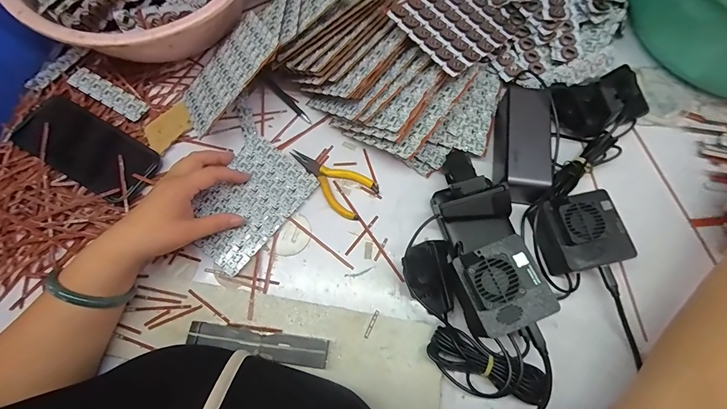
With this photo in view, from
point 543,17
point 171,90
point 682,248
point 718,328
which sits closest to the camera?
point 718,328

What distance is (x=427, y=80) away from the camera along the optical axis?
39.2 centimetres

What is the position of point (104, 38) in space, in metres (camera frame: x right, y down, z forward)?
(-0.299, -0.191, 0.386)

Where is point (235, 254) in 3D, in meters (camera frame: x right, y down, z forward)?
(-0.149, 0.058, 0.390)

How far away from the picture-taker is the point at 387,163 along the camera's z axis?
427 millimetres

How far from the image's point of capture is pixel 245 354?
30.1cm

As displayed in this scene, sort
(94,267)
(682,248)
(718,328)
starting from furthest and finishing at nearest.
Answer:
(682,248) > (94,267) > (718,328)

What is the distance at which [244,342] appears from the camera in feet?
1.102

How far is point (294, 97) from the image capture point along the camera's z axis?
0.468 meters

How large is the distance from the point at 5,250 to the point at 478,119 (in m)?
0.598

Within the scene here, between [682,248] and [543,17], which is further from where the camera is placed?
[543,17]

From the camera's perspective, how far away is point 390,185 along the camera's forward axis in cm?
41.8

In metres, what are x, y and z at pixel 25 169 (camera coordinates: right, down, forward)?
(-0.426, -0.044, 0.423)

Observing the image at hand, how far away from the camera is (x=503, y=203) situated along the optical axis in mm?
351

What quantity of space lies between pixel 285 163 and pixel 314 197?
0.060m

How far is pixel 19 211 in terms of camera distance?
0.413m

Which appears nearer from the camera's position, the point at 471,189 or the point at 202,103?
the point at 471,189

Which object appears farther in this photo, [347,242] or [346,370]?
[347,242]

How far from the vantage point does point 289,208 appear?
1.332 feet

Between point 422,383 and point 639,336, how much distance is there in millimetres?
216

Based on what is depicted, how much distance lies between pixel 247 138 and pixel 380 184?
0.604 ft

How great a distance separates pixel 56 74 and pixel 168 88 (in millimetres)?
151

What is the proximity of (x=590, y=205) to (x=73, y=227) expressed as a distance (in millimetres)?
584
